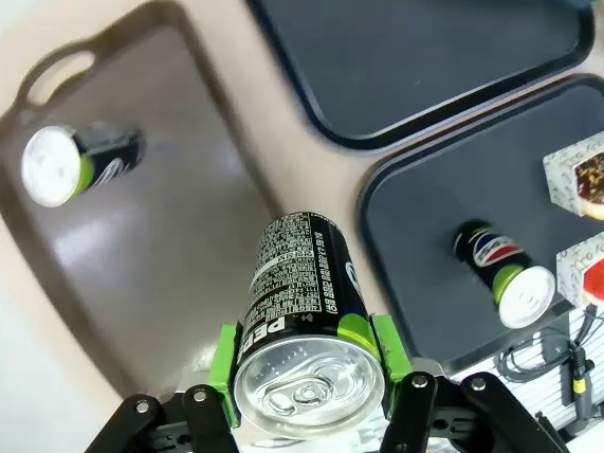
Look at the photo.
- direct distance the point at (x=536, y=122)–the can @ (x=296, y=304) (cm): 33.3
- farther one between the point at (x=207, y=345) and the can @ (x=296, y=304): point at (x=207, y=345)
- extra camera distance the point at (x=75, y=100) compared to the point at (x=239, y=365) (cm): 20.0
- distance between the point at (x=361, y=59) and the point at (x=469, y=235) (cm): 18.8
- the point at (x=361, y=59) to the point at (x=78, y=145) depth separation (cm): 8.9
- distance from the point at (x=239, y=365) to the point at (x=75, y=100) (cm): 33.1
